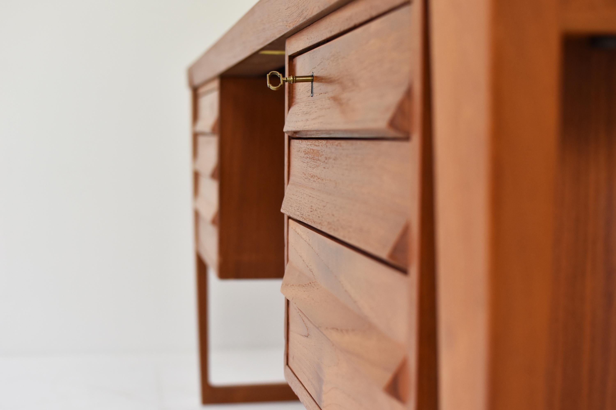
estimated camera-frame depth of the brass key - 117.0 cm.
